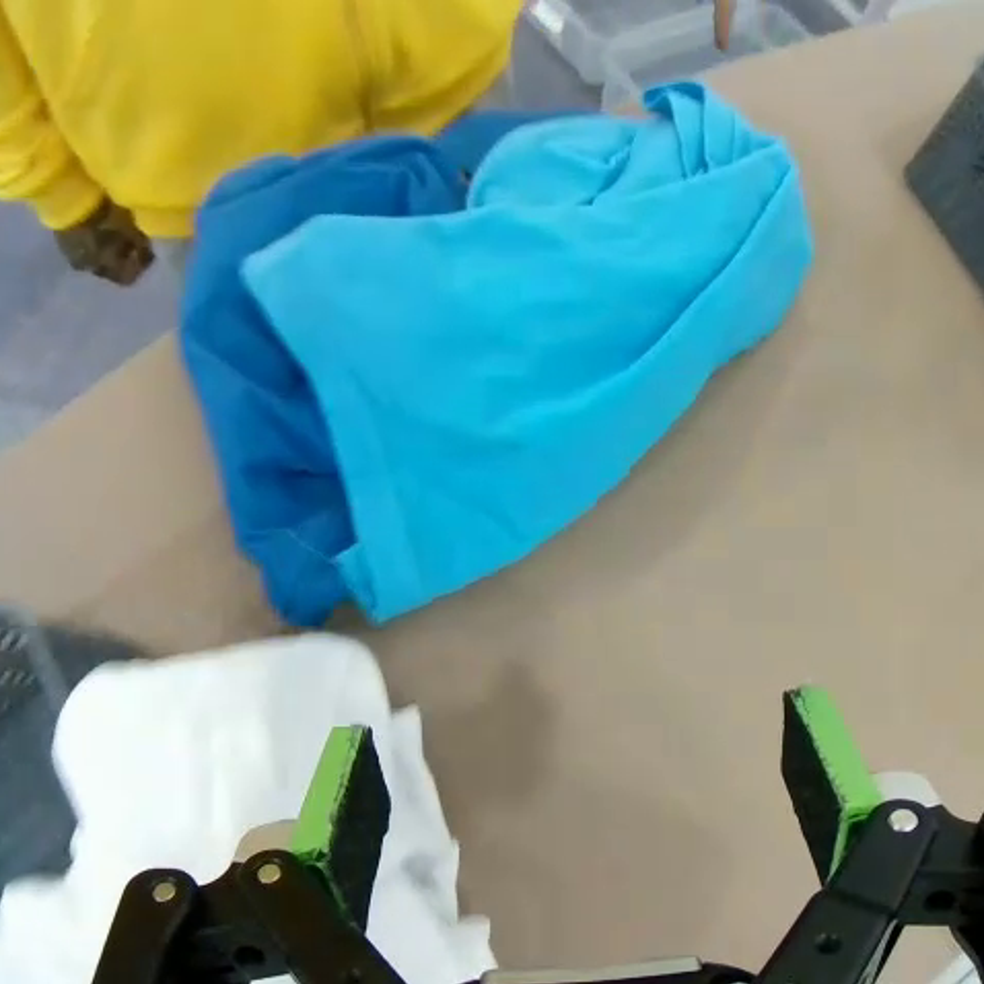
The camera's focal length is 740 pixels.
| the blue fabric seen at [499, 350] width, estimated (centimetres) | 16.3 |
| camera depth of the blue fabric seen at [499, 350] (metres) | 0.311 |
